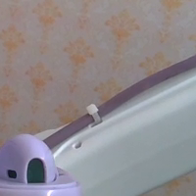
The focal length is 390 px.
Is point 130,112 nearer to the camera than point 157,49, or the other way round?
Point 130,112
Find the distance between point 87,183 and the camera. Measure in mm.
237 mm
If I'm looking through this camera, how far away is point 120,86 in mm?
713 mm
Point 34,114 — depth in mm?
772 mm
